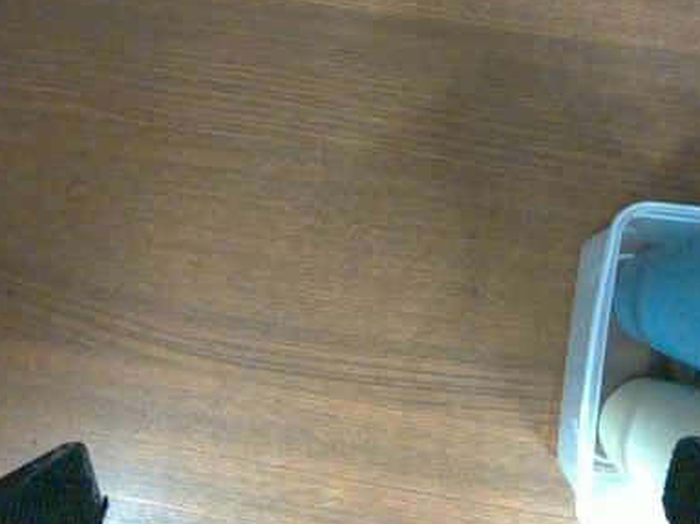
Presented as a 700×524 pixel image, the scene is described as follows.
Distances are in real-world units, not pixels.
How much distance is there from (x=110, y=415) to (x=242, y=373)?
3.95 inches

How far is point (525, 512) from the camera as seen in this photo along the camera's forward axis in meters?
0.401

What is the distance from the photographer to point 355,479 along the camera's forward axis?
41.5cm

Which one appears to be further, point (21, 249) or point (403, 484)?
point (21, 249)

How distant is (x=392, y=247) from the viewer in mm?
421

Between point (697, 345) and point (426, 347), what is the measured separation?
189 mm

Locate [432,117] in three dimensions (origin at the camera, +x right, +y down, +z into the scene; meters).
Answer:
(0.060, -0.103, 0.423)

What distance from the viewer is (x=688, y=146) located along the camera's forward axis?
15.83 inches

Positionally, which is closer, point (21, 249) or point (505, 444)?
point (505, 444)

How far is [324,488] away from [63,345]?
0.215 m

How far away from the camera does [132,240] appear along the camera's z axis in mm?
441

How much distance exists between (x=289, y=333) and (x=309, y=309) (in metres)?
0.022

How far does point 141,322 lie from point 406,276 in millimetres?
193

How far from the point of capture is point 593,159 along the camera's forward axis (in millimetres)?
409

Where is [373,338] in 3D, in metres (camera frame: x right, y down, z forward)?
(0.018, 0.054, 0.419)

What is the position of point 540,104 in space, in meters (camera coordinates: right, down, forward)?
(0.136, -0.112, 0.415)

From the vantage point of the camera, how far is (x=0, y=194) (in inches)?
17.88

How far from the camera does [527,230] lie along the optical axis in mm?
411

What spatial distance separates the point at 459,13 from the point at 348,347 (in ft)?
0.833

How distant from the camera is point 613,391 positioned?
1.295 feet
